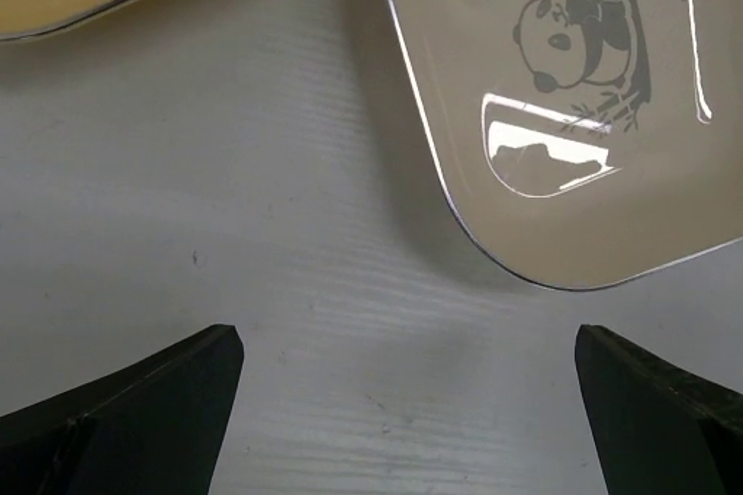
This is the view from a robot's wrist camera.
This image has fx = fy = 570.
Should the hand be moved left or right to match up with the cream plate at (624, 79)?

right

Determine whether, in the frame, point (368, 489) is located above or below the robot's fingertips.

below

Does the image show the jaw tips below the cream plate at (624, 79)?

yes

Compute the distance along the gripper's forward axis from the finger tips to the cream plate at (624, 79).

4.1 inches

